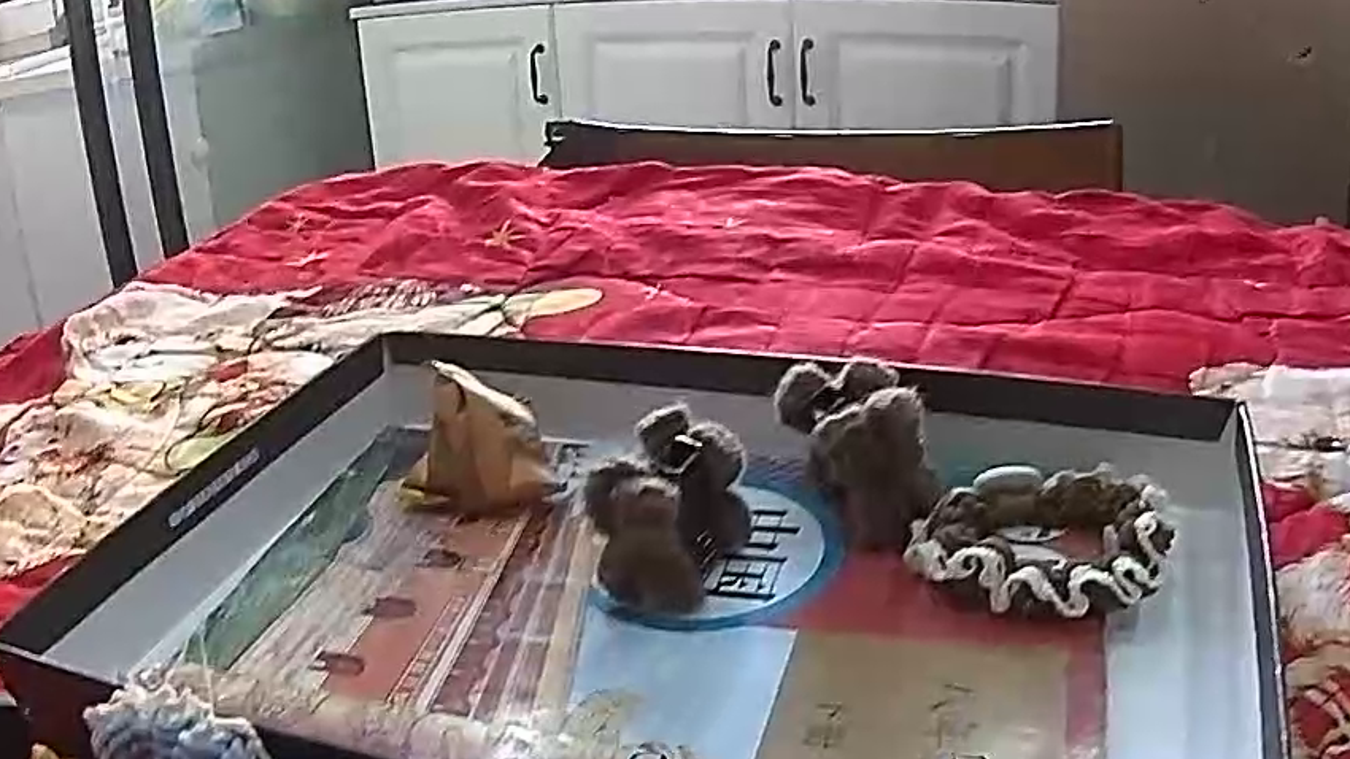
What camera-frame translation would place the tan pyramid pouch at pixel <478, 450> exactly where the shallow black box at pixel <1257, 608> is (left/right, up/down, forward/back)?
Options: left: 22 centimeters; up: 4 centimeters; back: 8 centimeters | left: 22 centimeters; down: 4 centimeters; back: 8 centimeters | right: 22 centimeters; up: 4 centimeters; back: 8 centimeters | right: 22 centimeters; down: 4 centimeters; back: 8 centimeters
Answer:
right: 22 centimeters; down: 4 centimeters; back: 8 centimeters
what's the camera-frame offset from the blue-grey scrunchie at pixel <185, 751> to the tan pyramid pouch at pixel <478, 450> (left/right, up/down, forward/back)?
Options: right: 3 centimeters; down: 7 centimeters; forward: 14 centimeters | right: 3 centimeters; up: 7 centimeters; forward: 14 centimeters | left: 3 centimeters; down: 7 centimeters; forward: 14 centimeters | left: 3 centimeters; up: 7 centimeters; forward: 14 centimeters
Answer:
right: 3 centimeters; up: 7 centimeters; forward: 14 centimeters
Does the tan pyramid pouch measure more than 5.7 centimeters in width?
Options: Yes | No
Answer:
No
